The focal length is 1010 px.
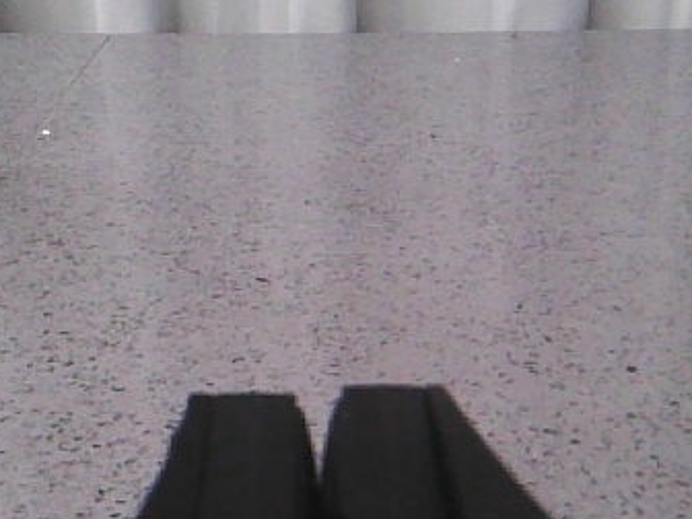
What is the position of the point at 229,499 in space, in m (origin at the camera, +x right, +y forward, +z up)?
(-0.010, 0.088, -0.020)

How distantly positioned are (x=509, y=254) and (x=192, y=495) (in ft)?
1.023

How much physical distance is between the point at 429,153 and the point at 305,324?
0.563 ft

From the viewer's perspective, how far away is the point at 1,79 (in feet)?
1.945

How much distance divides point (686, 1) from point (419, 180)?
0.361m

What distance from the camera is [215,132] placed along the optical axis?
51.0cm

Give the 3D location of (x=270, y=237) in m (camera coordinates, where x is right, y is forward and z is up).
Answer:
(-0.030, 0.400, 0.009)

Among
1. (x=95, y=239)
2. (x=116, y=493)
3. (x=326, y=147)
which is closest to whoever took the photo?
(x=116, y=493)

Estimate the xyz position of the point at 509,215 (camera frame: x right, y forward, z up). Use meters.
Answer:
(0.068, 0.423, 0.019)

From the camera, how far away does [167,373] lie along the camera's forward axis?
1.027 ft

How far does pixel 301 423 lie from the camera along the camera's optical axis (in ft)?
0.332

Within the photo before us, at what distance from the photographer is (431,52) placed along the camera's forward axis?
2.145 ft

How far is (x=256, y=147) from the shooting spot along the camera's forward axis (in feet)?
1.615

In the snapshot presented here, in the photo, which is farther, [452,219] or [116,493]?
[452,219]

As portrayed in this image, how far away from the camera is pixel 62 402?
11.71 inches

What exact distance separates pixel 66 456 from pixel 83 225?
0.151 m

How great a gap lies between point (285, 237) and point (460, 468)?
1.021 feet

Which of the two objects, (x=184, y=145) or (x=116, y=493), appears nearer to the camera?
(x=116, y=493)

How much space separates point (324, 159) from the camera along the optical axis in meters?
0.479

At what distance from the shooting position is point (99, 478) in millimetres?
268

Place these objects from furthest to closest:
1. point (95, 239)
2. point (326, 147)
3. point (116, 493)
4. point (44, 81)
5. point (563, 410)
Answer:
point (44, 81), point (326, 147), point (95, 239), point (563, 410), point (116, 493)

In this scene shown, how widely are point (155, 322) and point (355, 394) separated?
9.47 inches

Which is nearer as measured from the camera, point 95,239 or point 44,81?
point 95,239
